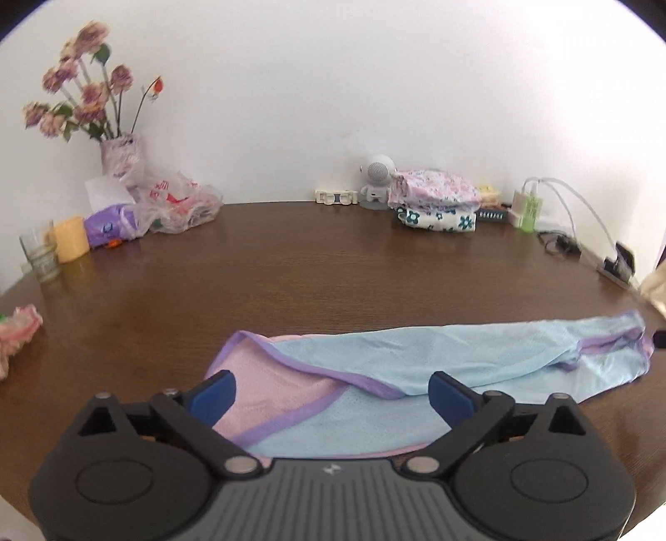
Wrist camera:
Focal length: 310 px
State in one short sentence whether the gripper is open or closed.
The gripper is open.
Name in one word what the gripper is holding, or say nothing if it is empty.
Nothing
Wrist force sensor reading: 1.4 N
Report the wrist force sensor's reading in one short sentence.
The wrist force sensor reads 1.4 N.
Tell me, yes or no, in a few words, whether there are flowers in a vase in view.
Yes, on the left.
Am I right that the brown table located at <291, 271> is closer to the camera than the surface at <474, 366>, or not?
no
